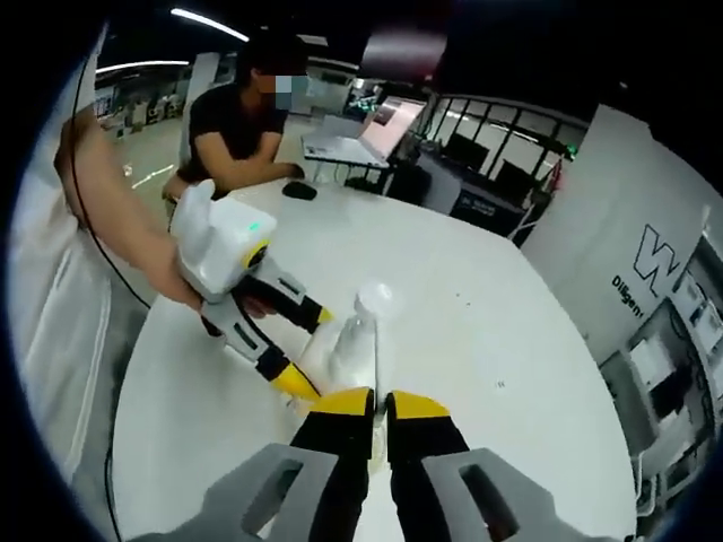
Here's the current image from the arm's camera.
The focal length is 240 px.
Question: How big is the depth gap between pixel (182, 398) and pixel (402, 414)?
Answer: 10.7 cm behind.

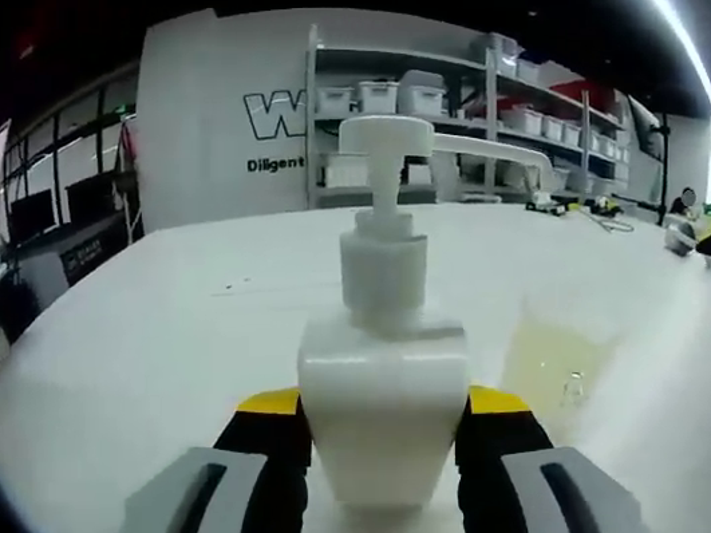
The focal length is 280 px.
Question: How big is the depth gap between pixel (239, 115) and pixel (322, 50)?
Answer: 57.7 cm behind.

